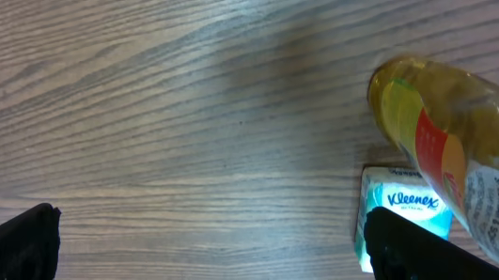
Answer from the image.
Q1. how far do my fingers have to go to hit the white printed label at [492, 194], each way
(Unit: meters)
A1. 0.08m to the right, 0.01m up, 0.00m forward

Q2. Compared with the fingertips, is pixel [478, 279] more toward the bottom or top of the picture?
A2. bottom

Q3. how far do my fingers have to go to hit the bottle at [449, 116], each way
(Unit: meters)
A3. 0.09m to the right, 0.02m up, 0.03m forward

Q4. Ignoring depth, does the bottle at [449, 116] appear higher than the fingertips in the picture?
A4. yes

